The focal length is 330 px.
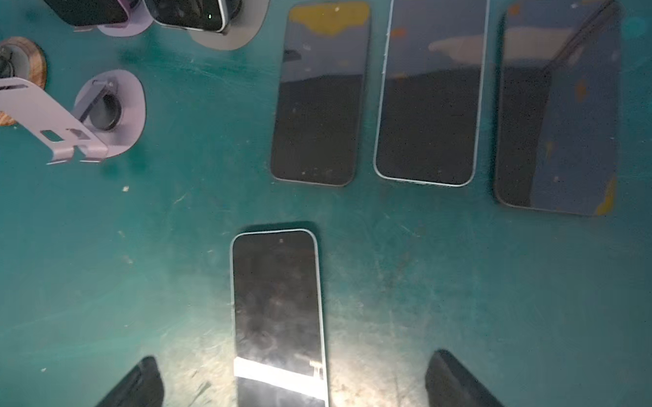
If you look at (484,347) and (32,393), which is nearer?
(484,347)

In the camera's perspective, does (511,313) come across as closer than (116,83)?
Yes

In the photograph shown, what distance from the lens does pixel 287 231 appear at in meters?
0.262

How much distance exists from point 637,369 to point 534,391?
6.0 centimetres

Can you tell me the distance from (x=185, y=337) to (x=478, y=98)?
0.293 m

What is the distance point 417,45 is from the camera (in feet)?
0.870

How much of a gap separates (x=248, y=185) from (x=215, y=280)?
0.263 feet

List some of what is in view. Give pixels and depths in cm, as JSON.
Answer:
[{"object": "pale-rimmed black phone", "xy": [280, 339], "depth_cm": 25.8}, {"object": "green table", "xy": [19, 270], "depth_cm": 29.3}]

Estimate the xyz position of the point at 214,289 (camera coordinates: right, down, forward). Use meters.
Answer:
(-0.094, 0.067, 0.271)

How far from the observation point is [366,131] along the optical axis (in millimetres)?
269

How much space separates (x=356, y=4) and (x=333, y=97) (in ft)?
0.259

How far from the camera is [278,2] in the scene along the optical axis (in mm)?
288

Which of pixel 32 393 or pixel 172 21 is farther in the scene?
pixel 32 393

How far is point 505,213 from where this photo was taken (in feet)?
0.830

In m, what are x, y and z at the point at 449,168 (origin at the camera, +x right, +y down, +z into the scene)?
(0.090, -0.026, 0.256)

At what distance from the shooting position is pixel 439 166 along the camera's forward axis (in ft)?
0.841

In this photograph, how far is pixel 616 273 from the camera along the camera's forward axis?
243 mm

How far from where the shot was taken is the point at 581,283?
24.4cm
